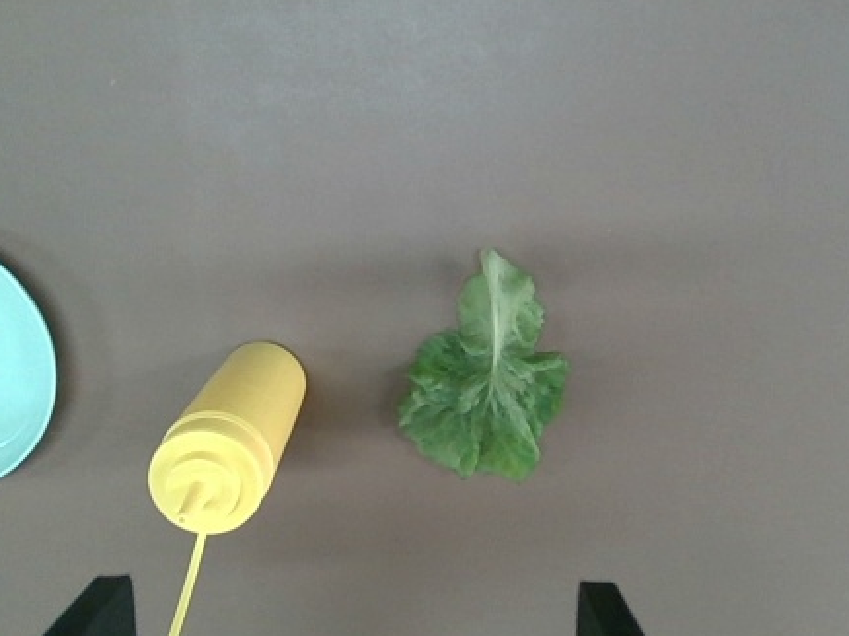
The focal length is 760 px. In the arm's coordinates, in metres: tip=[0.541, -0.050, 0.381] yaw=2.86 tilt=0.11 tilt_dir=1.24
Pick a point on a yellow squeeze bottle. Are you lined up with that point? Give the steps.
Yellow squeeze bottle: at (217, 461)
Where the gripper would land: (395, 288)
Error right in the picture ≈ -0.091 m
Error up in the picture ≈ -0.061 m
Picture right, in the arm's axes = (cos(yaw), sin(yaw)) = (cos(2.86), sin(2.86)) = (-0.961, 0.278)
Picture up, in the arm's axes = (-sin(yaw), cos(yaw)) = (-0.278, -0.961)
Move = error right × picture right + error up × picture up = -0.091 × (-0.961, 0.278) + (-0.061) × (-0.278, -0.961) = (0.104, 0.033) m
Goal = tip + move = (0.541, -0.050) + (0.104, 0.033) = (0.645, -0.017) m
Length of the move = √(0.104² + 0.033²) = 0.109 m
Lined up (within 0.02 m)? 0.109 ≥ 0.02, so no
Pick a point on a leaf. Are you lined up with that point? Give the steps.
Leaf: at (479, 403)
Where the gripper would land: (395, 288)
Error right in the picture ≈ 0.060 m
Error up in the picture ≈ -0.082 m
Picture right, in the arm's axes = (cos(yaw), sin(yaw)) = (cos(2.86), sin(2.86)) = (-0.961, 0.278)
Picture up, in the arm's axes = (-sin(yaw), cos(yaw)) = (-0.278, -0.961)
Move = error right × picture right + error up × picture up = 0.060 × (-0.961, 0.278) + (-0.082) × (-0.278, -0.961) = (-0.035, 0.095) m
Goal = tip + move = (0.541, -0.050) + (-0.035, 0.095) = (0.506, 0.045) m
Length of the move = √((-0.035)² + 0.095²) = 0.101 m
Lined up (within 0.02 m)? 0.101 ≥ 0.02, so no
